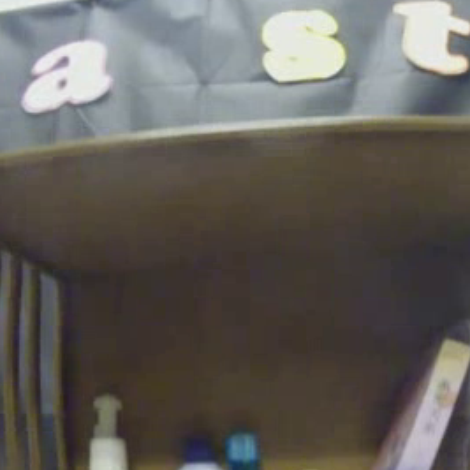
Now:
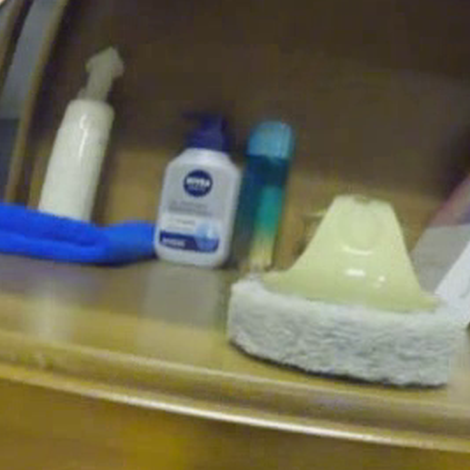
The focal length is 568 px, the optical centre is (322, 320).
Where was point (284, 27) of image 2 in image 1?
[225, 345]
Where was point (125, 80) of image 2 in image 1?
[124, 411]
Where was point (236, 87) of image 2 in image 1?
[205, 400]
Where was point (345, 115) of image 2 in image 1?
[288, 406]
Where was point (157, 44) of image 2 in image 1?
[139, 371]
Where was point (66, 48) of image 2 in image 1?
[71, 377]
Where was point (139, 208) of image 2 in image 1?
out of view
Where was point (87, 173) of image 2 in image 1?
out of view
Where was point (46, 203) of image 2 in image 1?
out of view
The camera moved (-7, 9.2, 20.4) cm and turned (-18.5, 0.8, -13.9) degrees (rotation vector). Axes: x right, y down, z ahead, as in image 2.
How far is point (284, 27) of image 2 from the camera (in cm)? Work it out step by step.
Same point in image 1: (225, 345)
Lens distortion: too large to triangulate
Depth: about 44.1 cm
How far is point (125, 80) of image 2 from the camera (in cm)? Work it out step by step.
Same point in image 1: (124, 411)
Lens distortion: too large to triangulate
Depth: about 44.1 cm
